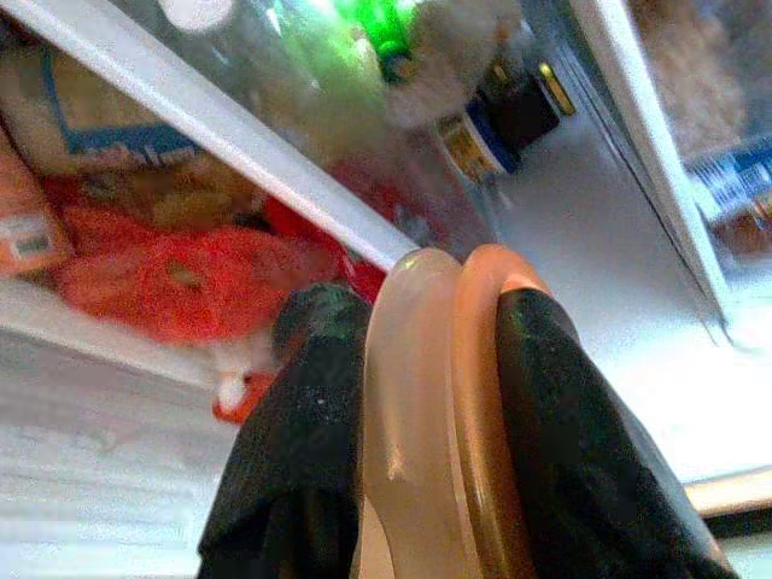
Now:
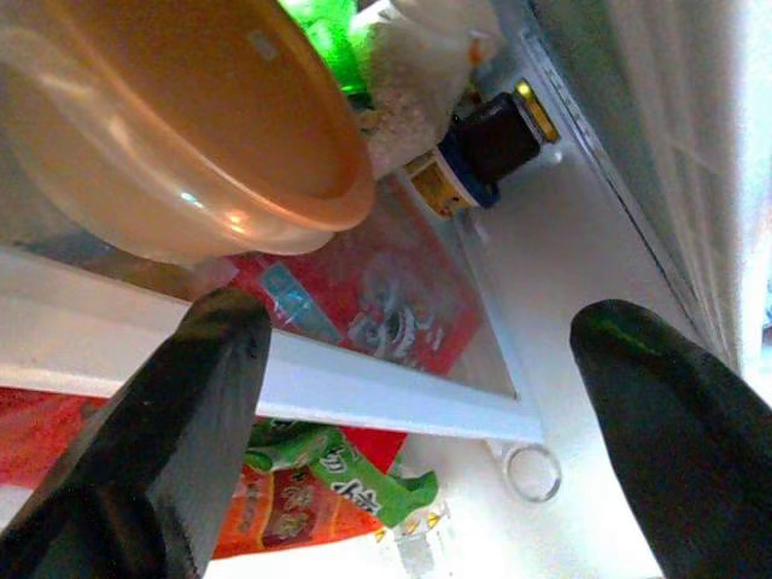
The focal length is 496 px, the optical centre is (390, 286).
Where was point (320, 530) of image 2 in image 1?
hidden
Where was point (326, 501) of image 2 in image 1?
hidden
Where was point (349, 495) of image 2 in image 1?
hidden
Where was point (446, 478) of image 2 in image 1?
hidden
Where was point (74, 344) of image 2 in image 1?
[183, 82]
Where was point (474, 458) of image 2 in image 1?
hidden
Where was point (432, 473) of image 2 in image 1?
hidden
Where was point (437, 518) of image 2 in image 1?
hidden
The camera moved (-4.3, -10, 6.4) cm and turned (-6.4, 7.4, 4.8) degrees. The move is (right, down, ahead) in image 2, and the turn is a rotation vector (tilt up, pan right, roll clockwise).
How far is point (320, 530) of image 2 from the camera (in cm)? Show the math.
In image 1: hidden, so can't triangulate
Depth ≈ 40.9 cm
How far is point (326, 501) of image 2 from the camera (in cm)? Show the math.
In image 1: hidden, so can't triangulate
Depth ≈ 40.7 cm
